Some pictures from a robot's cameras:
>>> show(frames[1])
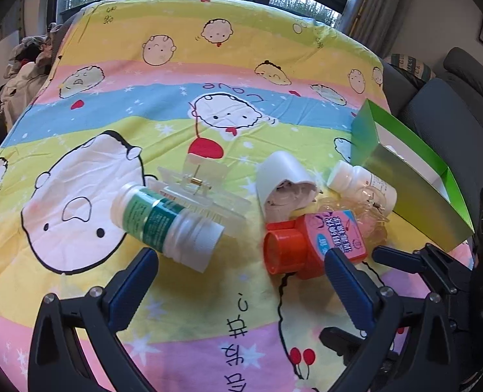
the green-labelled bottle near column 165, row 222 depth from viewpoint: 12.0cm
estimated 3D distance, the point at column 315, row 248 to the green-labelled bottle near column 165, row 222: 10.4cm
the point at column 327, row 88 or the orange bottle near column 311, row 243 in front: the orange bottle near column 311, row 243
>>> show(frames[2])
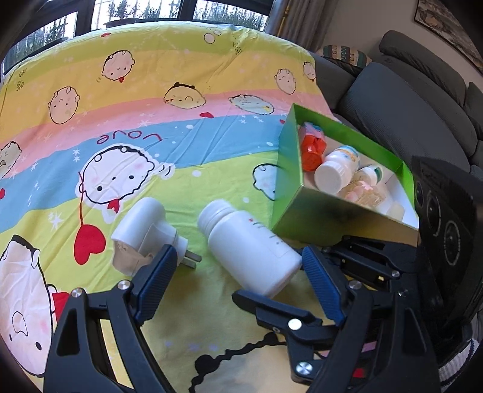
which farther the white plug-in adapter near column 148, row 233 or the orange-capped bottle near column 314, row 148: the orange-capped bottle
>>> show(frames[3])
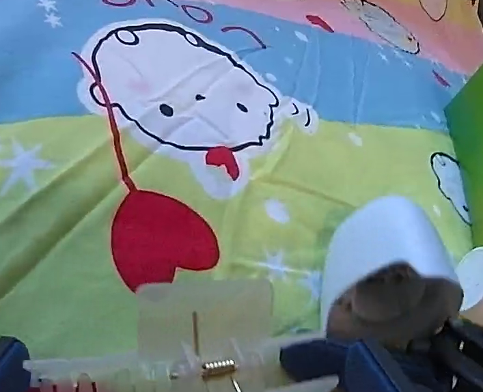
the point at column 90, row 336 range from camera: 11.5cm
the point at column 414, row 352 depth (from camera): 13.0cm
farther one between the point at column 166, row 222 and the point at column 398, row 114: the point at column 398, row 114
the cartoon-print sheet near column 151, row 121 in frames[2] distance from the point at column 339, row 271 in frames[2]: 32.6cm
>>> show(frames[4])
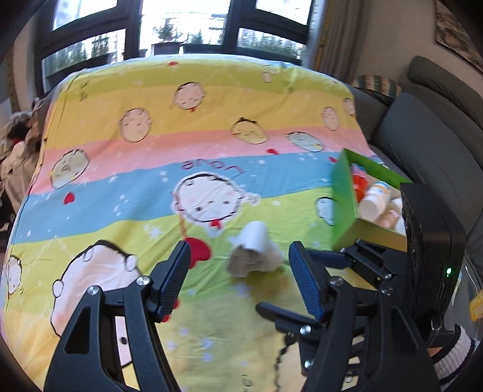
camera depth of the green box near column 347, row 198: 23.7cm
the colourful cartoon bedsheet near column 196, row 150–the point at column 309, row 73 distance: 47.6cm
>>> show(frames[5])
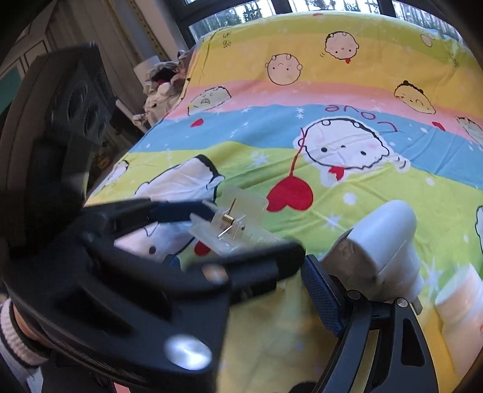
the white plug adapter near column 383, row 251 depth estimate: 6.0cm
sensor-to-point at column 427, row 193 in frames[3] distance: 25.1cm
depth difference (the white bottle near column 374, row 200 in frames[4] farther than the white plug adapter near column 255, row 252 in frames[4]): 8.8cm
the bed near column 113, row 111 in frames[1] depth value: 22.4cm
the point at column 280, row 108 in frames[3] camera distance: 22.9cm
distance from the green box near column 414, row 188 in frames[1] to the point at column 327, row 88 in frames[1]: 40.7cm
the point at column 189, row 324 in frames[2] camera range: 11.4cm
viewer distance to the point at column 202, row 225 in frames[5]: 12.8cm
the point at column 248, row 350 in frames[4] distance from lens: 13.7cm
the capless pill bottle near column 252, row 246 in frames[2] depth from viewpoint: 11.9cm
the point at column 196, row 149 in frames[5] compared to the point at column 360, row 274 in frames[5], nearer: the point at column 360, row 274 in frames[5]
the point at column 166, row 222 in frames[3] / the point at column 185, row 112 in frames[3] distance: 6.2cm
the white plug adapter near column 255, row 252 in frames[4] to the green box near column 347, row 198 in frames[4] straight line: 16.2cm
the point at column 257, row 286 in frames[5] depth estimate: 6.1cm
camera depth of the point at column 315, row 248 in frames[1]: 13.2cm
